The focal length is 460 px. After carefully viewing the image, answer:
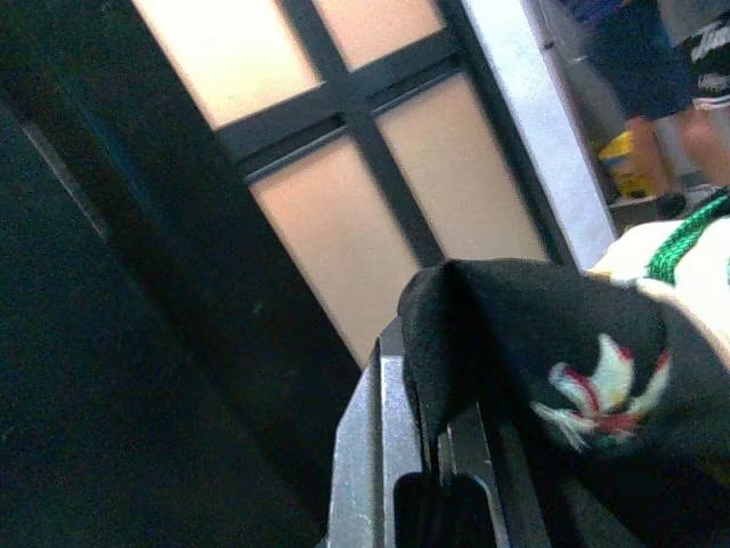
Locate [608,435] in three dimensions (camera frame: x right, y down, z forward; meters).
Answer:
(0.037, 0.025, 0.069)

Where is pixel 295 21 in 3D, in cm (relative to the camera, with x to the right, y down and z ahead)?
(-10.2, -37.6, 71.0)

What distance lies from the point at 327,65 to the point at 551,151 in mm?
530

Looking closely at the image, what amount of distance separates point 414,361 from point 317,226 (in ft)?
2.146

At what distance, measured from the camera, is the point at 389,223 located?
78.8cm

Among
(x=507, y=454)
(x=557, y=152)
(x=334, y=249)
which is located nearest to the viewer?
(x=507, y=454)

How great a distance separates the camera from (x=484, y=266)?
0.239ft

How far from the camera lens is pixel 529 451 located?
72mm

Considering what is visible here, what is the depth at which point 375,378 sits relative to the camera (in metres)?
0.077

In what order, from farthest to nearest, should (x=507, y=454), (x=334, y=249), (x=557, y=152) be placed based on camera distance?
1. (x=557, y=152)
2. (x=334, y=249)
3. (x=507, y=454)

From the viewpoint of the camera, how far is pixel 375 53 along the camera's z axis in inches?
31.05

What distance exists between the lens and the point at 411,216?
809mm

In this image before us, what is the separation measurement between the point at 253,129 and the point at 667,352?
0.666 meters

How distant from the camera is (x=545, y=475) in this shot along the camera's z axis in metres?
0.070

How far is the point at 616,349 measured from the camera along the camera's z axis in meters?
0.067

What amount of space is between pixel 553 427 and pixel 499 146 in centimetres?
93.5

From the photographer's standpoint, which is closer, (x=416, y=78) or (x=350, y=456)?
(x=350, y=456)

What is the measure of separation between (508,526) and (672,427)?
0.095 feet

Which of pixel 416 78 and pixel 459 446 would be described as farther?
pixel 416 78

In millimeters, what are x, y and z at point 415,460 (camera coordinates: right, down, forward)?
(7, 27, 65)

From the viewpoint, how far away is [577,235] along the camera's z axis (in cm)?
101.8

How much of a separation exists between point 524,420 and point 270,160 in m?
0.653

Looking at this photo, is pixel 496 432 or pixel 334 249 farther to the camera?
pixel 334 249
